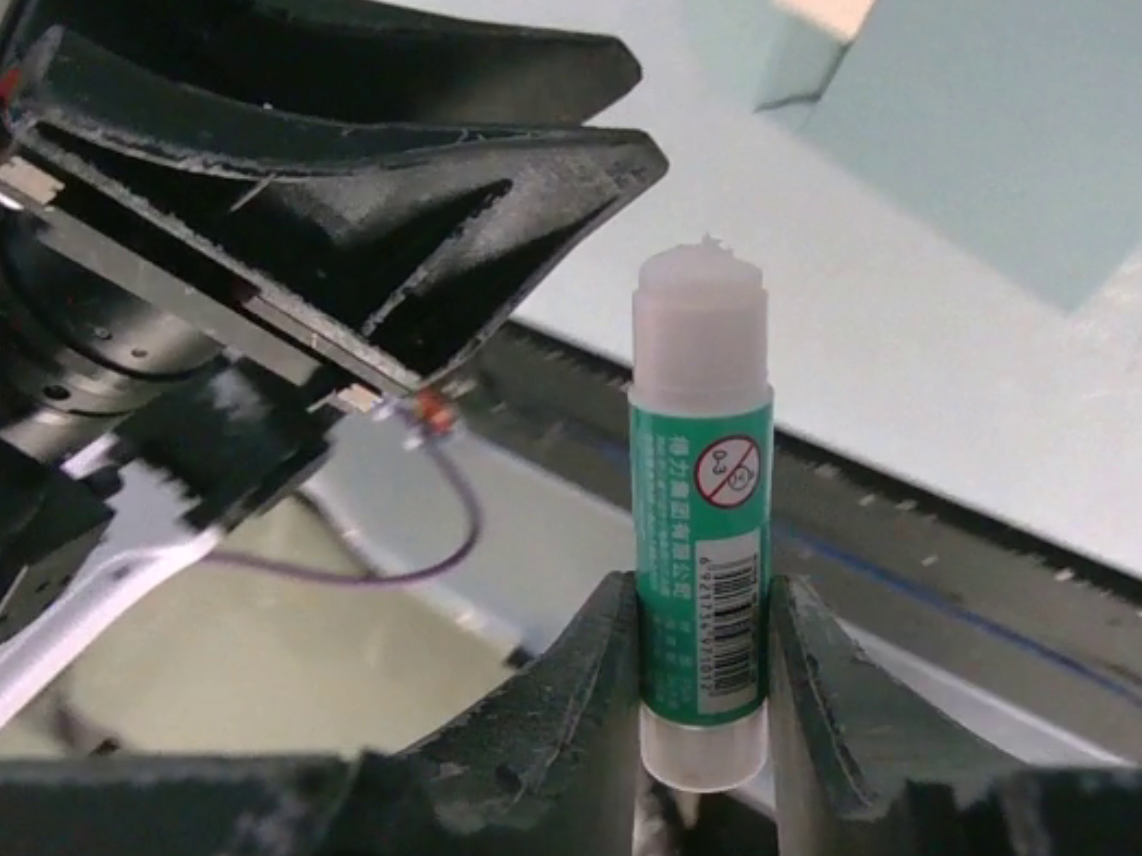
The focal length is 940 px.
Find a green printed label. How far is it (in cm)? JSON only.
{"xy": [698, 458], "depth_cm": 11.8}
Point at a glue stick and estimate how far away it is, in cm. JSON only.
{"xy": [698, 306], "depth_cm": 11.2}
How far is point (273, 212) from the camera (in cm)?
19.5
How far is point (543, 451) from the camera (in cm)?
54.7
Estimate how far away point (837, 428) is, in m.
0.372
